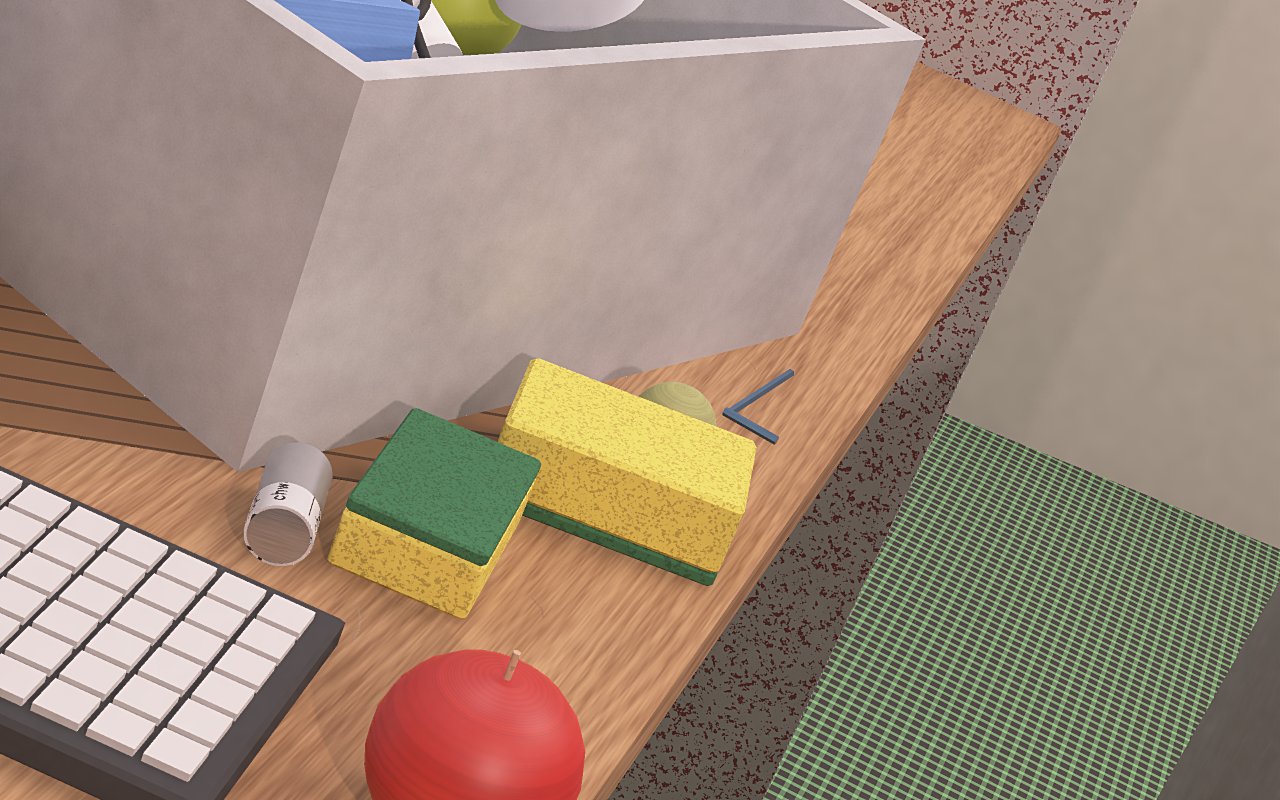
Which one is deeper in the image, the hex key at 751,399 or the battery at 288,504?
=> Looks like the hex key.
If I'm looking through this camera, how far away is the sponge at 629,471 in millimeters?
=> It's roughly 957 millimetres from the lens.
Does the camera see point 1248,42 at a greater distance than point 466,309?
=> yes
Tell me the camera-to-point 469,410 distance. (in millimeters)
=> The camera is 1031 millimetres from point 469,410.
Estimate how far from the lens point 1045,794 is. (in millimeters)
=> Point 1045,794 sits about 2788 millimetres away.
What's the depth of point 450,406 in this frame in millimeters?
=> Depth: 1017 millimetres.
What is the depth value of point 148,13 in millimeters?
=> Point 148,13 sits about 914 millimetres away.
